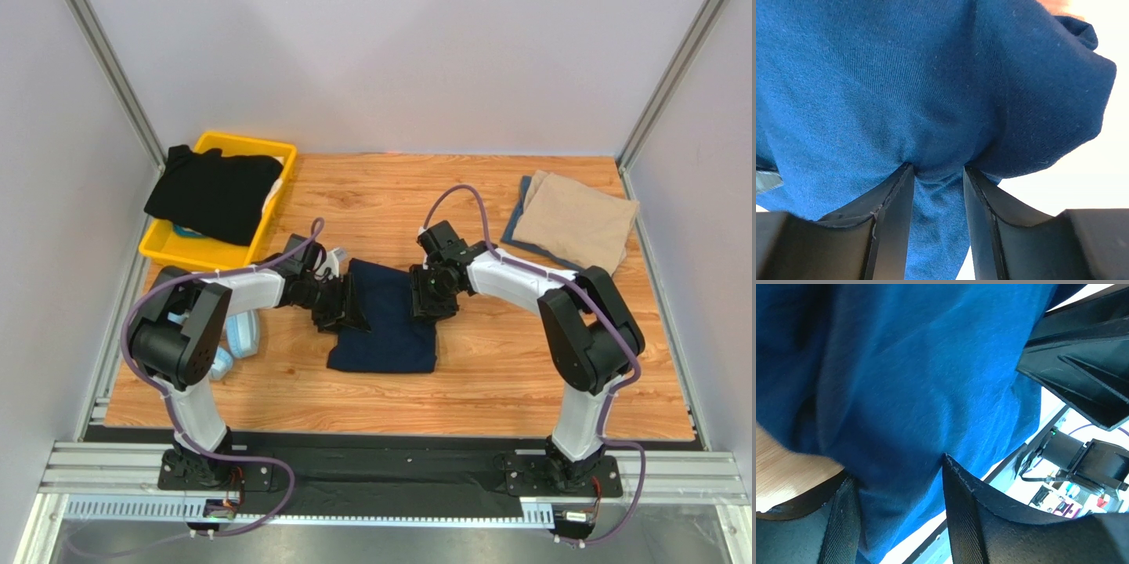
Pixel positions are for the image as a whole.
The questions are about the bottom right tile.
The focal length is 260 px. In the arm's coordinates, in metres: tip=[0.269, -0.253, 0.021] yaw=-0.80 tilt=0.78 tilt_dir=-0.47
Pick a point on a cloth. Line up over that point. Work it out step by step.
Cloth: pixel (904, 402)
Going straight down, the gripper lands at: (903, 460)
Gap right in the picture ≈ -0.003 m
Gap up in the picture ≈ 0.042 m
Picture right, in the arm's axes = (cos(yaw), sin(yaw)) = (cos(-0.80), sin(-0.80)) = (0.697, -0.717)
Picture up, in the arm's axes = (-sin(yaw), cos(yaw)) = (0.717, 0.697)
Move = gap right × picture right + gap up × picture up = -0.003 × (0.697, -0.717) + 0.042 × (0.717, 0.697) = (0.028, 0.031) m
Target = tip + move = (0.269, -0.253) + (0.028, 0.031) = (0.297, -0.222) m
Distance to move = √(0.028² + 0.031²) = 0.042 m
Lined up before the move (within 0.02 m)? 0.042 ≥ 0.02, so no
